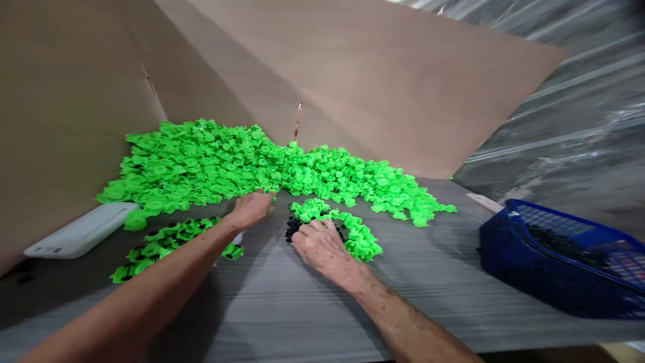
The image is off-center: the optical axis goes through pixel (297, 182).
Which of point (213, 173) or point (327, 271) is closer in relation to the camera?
point (327, 271)

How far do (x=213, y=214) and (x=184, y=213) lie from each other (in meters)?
0.077

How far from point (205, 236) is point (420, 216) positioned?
1.795 ft

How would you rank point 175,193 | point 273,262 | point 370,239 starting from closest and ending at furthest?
point 273,262, point 370,239, point 175,193

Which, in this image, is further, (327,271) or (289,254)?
(289,254)

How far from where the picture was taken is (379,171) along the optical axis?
536 millimetres

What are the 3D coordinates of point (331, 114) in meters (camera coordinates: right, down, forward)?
(0.122, -0.321, 0.571)

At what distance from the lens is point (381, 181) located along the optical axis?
1.714 ft

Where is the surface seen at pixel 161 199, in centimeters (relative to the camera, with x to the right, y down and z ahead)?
(-32.2, 5.4, 37.9)

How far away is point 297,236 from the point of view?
0.292 metres

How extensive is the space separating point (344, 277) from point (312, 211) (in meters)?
0.198

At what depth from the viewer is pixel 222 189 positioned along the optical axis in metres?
0.447

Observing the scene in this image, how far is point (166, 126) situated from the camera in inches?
18.83

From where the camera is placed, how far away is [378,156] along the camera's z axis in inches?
28.82

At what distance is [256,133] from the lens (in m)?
0.509

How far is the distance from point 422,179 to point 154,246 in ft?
3.153

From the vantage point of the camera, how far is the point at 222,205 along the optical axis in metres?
0.429

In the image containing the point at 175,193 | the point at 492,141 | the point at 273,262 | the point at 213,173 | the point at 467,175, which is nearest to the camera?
the point at 273,262

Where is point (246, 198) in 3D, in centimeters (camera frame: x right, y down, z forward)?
(-11.2, 4.6, 35.2)

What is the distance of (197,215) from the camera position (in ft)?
1.254

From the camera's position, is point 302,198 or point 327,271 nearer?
point 327,271

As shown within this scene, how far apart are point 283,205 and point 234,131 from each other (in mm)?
323

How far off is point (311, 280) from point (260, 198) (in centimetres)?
21.9
